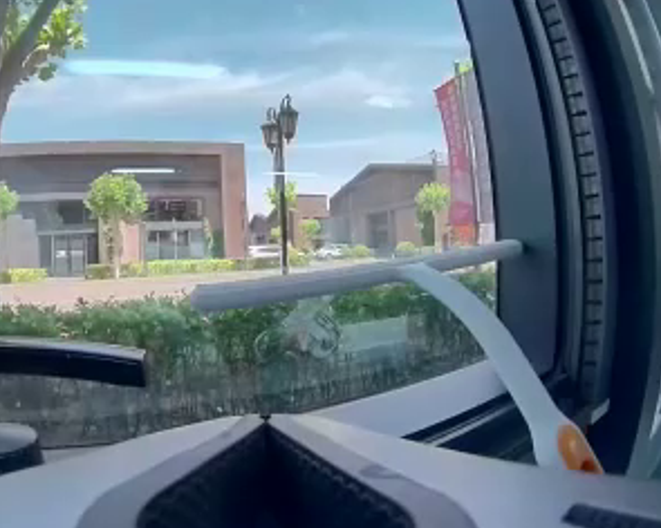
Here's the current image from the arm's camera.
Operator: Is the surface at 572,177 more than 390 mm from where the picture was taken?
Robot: no
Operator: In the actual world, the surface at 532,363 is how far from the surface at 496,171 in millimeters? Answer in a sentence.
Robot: The distance of the surface at 532,363 from the surface at 496,171 is about 158 mm.
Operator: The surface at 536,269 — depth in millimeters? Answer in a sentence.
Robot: The camera is separated from the surface at 536,269 by 255 mm.
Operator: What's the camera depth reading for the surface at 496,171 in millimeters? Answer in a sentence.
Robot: From the lens, the surface at 496,171 is about 276 mm away.
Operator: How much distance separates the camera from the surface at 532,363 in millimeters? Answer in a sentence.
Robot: The distance from the camera to the surface at 532,363 comes out to 256 mm.
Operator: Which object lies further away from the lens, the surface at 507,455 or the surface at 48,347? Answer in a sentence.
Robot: Seen from the camera, of the surface at 507,455 and the surface at 48,347 the further one is the surface at 507,455.
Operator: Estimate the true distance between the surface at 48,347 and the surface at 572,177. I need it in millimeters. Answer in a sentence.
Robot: The surface at 48,347 and the surface at 572,177 sit about 327 mm from each other.
